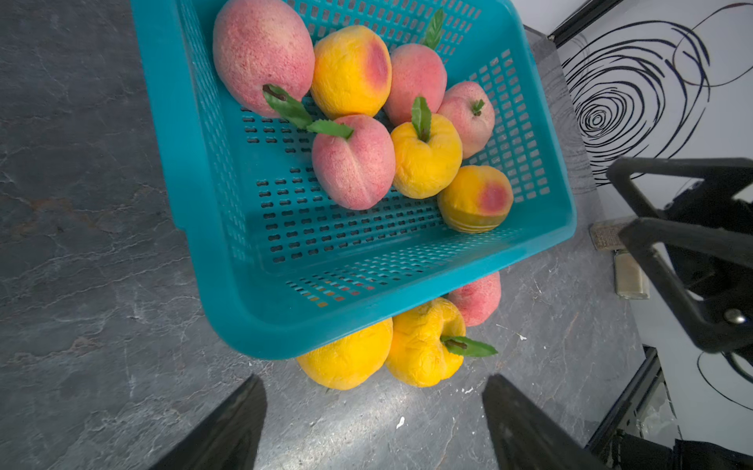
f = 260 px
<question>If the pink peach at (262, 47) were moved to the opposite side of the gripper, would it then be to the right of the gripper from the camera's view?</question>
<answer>yes</answer>
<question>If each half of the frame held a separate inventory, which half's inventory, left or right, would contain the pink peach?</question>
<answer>left</answer>
